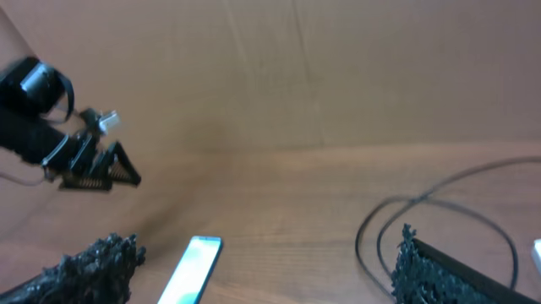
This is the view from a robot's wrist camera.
Which is the closer of the two, the point at x=174, y=164 or the point at x=446, y=123? Answer in a sentence.
=> Pretty sure it's the point at x=446, y=123.
Would you say the point at x=380, y=261 is behind the point at x=513, y=119, depth-wise, from the camera's view? Yes or no?
=> No
Tell me the depth offset from the point at x=502, y=270 to the point at x=259, y=43. Answer in a sentence.
=> The gap is 21.5 cm.
Determine the distance from the point at x=380, y=261 to the point at x=396, y=257. Answer in a sentence.
=> It comes to 2.5 cm.
